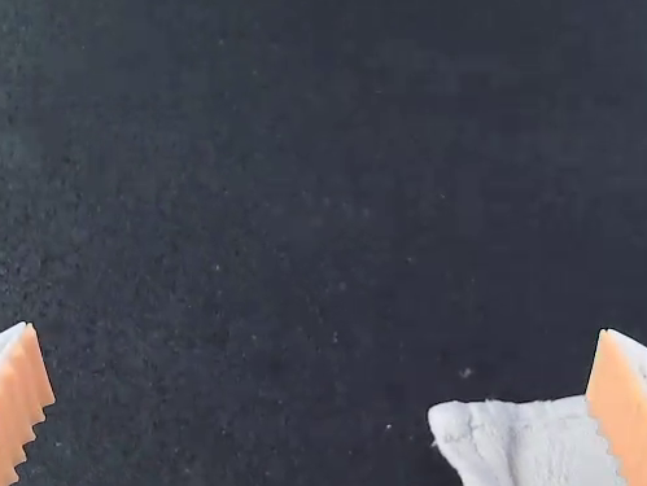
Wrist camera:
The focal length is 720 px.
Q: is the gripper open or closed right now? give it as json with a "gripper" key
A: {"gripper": "open"}
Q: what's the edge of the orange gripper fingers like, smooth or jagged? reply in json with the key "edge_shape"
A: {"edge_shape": "jagged"}
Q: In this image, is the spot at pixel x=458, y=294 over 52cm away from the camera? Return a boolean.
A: false
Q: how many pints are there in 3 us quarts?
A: 6 pints
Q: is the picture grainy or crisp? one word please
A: grainy
